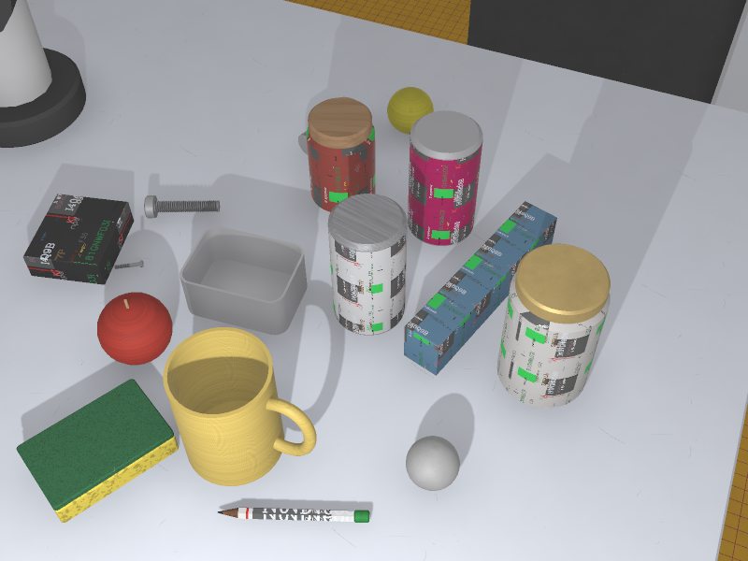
Operator: how long the can at [443, 177] is?
Robot: 13.2 cm or so.
Operator: Would a 8.1 cm slot accommodate the can at [443, 177] widthwise?
Robot: Yes.
Operator: Looking at the ball at [432, 463], how wide is it?
Robot: It measures about 4.1 cm.
Operator: Out of the ball at [432, 463] and the jar at [340, 151], which one is the farther away?
Robot: The jar is further away.
